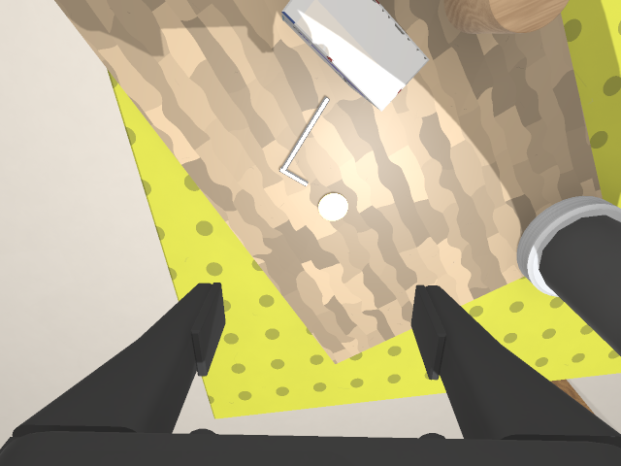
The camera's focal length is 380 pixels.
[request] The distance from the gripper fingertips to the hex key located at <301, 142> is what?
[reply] The gap is 19.0 cm.
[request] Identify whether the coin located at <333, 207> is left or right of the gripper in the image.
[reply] For the coin located at <333, 207>, it's right.
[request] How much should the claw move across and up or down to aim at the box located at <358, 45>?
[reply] Move 1.7 cm to the right and 6.9 cm up.
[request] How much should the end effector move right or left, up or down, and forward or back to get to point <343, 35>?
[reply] 1.0 cm to the right, 7.2 cm up and 9.6 cm forward to reach point <343, 35>.
